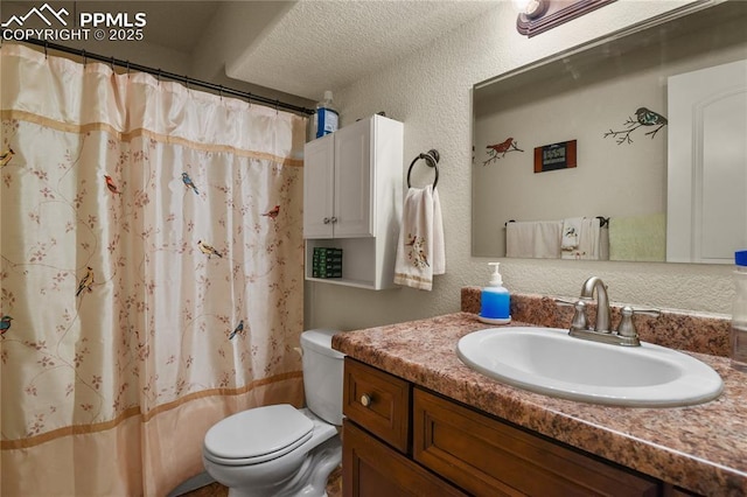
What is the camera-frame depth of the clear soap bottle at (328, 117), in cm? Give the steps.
Opposite edges: (326, 90), (326, 135)
Physical span across the line of sight ≈ 22.3 cm
Span in pixels = 135 − 90 = 45 px
Focal length ≈ 370 px
Depth = focal length × physical span ÷ span in pixels = 370 × 22.3 ÷ 45 = 183.4 cm
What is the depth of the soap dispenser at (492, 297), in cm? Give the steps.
Opposite edges: (494, 262), (494, 324)
Physical span across the line of sight ≈ 18.2 cm
Span in pixels = 324 − 262 = 62 px
Depth = focal length × physical span ÷ span in pixels = 370 × 18.2 ÷ 62 = 108.6 cm
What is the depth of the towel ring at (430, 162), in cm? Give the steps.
Opposite edges: (433, 149), (433, 189)
Physical span across the line of sight ≈ 15.5 cm
Span in pixels = 189 − 149 = 40 px
Depth = focal length × physical span ÷ span in pixels = 370 × 15.5 ÷ 40 = 143.4 cm
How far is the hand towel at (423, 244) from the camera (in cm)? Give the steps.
Opposite edges: (429, 184), (419, 289)
Physical span across the line of sight ≈ 38.7 cm
Span in pixels = √((429 − 419)² + (289 − 184)²) = 105 px
Depth = focal length × physical span ÷ span in pixels = 370 × 38.7 ÷ 105 = 136.4 cm
